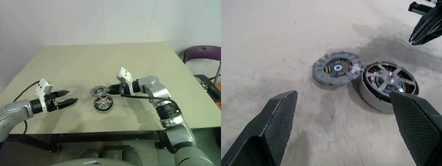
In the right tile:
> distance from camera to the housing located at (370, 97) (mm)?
around 203 mm
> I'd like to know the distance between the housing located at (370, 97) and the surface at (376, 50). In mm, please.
around 152 mm
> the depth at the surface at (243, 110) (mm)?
around 195 mm
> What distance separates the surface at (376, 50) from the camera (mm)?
around 312 mm
